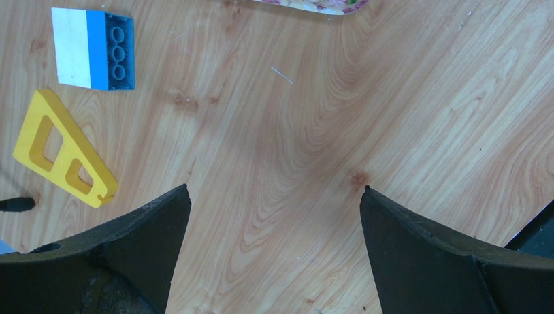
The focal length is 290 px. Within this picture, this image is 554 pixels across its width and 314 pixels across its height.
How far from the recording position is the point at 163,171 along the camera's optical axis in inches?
11.66

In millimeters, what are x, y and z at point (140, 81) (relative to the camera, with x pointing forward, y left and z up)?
(279, 130, 72)

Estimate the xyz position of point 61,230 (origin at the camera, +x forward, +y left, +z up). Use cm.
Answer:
(36.6, 27.1, -9.2)

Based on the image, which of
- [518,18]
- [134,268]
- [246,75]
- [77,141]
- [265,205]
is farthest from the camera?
[77,141]

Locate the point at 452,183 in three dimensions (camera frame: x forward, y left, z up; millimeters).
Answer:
(218, -131, -20)

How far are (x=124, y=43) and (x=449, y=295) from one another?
300 millimetres

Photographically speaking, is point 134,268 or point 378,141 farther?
point 378,141

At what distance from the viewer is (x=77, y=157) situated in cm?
30.7

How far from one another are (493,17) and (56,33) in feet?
1.118

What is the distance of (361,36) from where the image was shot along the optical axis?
213 mm

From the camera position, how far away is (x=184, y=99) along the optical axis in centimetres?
26.9

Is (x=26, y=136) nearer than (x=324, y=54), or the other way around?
(x=324, y=54)

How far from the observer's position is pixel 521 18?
0.602 ft

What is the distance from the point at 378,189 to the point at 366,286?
92 millimetres

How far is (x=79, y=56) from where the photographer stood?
9.99 inches

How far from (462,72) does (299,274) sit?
8.38 inches

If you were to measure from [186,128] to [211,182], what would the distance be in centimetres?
5.6

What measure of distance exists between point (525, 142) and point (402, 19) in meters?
0.119

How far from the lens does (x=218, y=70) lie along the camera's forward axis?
9.95 inches

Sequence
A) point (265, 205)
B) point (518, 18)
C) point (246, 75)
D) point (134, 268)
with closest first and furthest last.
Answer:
point (134, 268)
point (518, 18)
point (246, 75)
point (265, 205)

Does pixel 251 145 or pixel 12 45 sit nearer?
pixel 251 145

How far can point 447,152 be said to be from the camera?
214 millimetres

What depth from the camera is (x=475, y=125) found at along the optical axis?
0.671 ft
